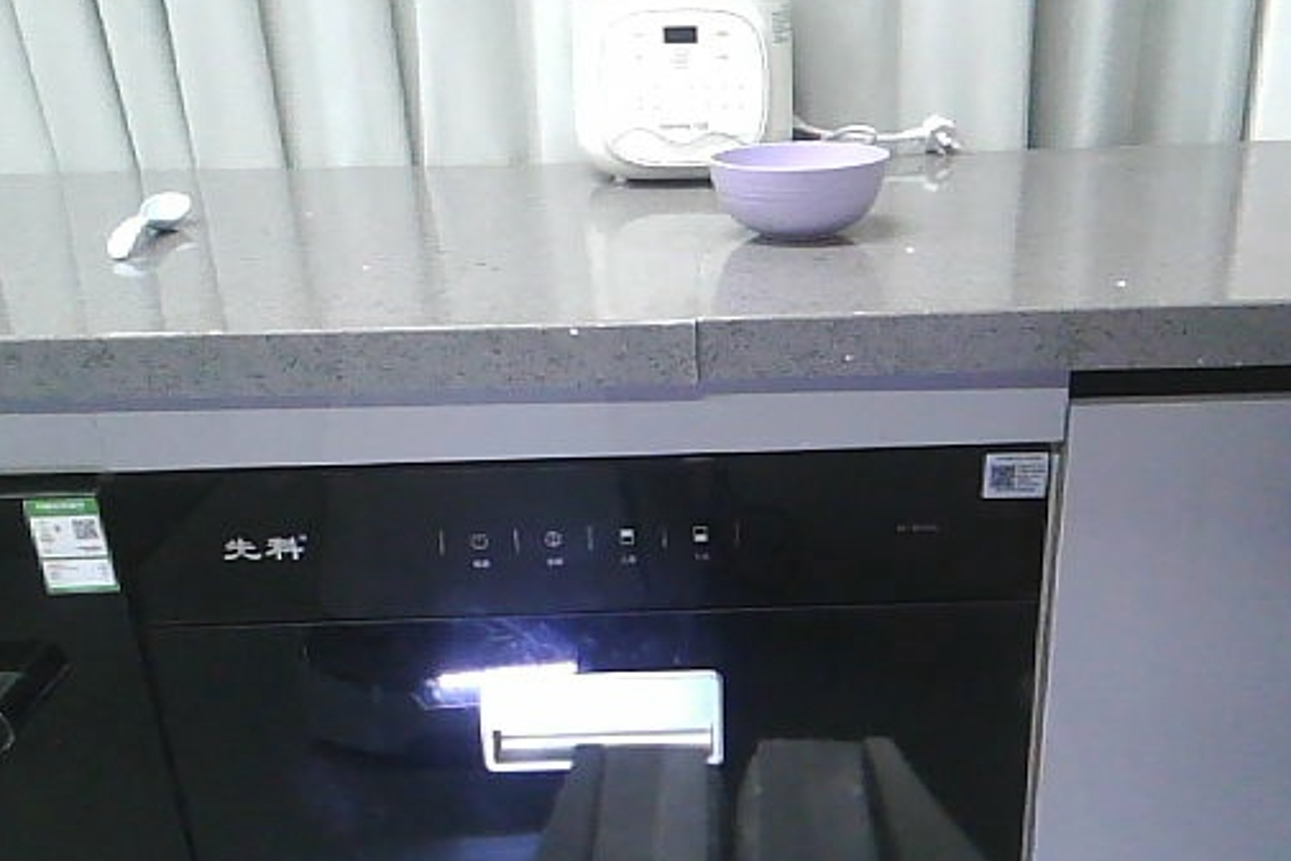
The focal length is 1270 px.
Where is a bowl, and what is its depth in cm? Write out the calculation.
Location: (796, 192)
Edge pixels: (717, 190), (878, 190)
Size in the image = 878 - 717 = 161 px
Actual size: about 11.6 cm
Distance from the camera = focal length * actual size / size in the image = 1270 * 11.6 / 161 = 91.5 cm
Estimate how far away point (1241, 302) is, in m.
0.752
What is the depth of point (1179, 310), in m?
0.750
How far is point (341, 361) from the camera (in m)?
0.752
